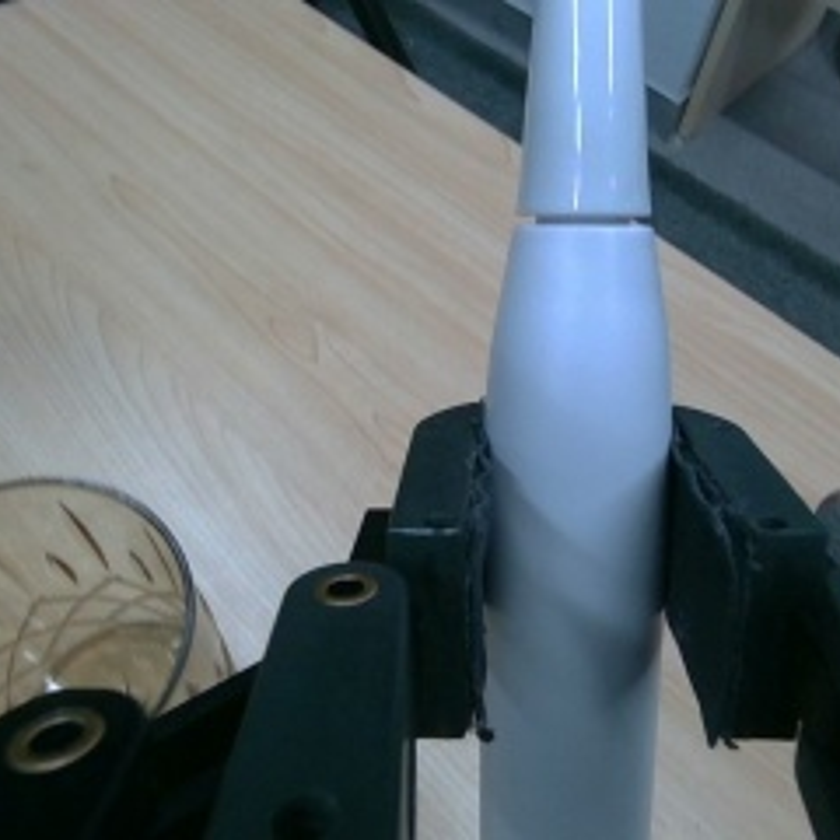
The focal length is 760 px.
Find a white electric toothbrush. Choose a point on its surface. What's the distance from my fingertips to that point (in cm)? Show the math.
Where the fingertips would meet: at (566, 463), depth ≈ 11.2 cm
White electric toothbrush: at (575, 379), depth ≈ 8.3 cm
Forward = object depth - fingertip depth = 8.3 - 11.2 = -2.9 cm
Right of the fingertips ≈ -0.1 cm
Down from the fingertips ≈ -1.1 cm
Straight-line distance = √(forward² + right² + down²) = √((-2.9)² + (-0.1)² + (-1.1)²) = 3.1 cm
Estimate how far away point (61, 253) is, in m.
0.352
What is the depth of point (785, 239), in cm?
132.3
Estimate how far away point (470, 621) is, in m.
0.076
